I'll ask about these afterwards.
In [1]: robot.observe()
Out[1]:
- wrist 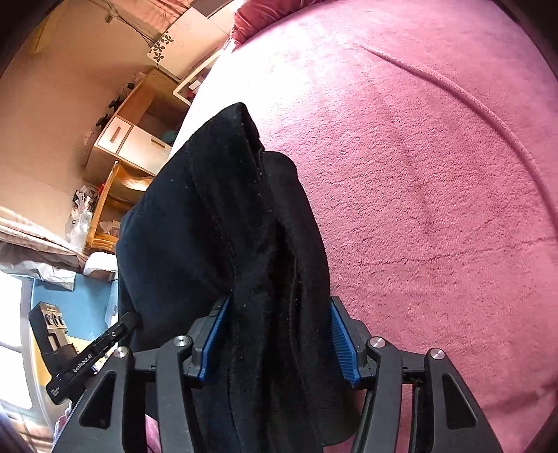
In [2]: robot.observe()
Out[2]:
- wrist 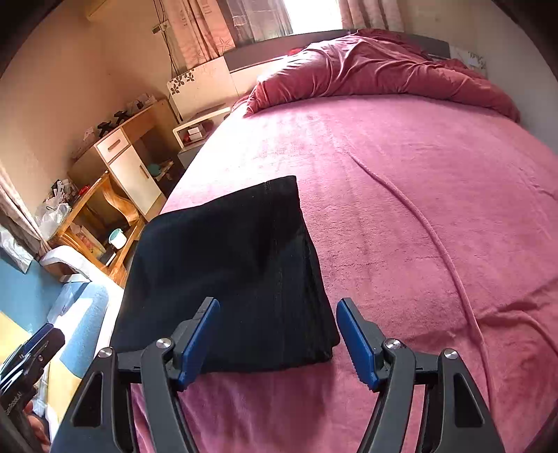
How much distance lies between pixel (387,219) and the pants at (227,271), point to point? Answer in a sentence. Taking depth into account, pixel (387,219) and the pants at (227,271) are 0.222 meters apart.
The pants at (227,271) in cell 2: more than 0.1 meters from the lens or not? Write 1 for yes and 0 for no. 1
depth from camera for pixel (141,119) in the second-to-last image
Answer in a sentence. The scene depth at pixel (141,119) in the second-to-last image is 1.381 meters.
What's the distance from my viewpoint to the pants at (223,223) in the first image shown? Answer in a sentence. The distance from the camera to the pants at (223,223) in the first image shown is 0.114 meters.
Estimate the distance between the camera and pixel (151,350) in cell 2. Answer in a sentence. The z-distance from the camera to pixel (151,350) in cell 2 is 0.065 meters.
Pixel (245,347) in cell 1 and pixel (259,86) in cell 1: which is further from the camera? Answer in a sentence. Given pixel (245,347) in cell 1 and pixel (259,86) in cell 1, the farther one from the lens is pixel (259,86) in cell 1.
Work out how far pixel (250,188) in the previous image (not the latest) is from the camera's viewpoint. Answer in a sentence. Along the camera's viewing axis, pixel (250,188) in the previous image (not the latest) is 0.107 meters out.
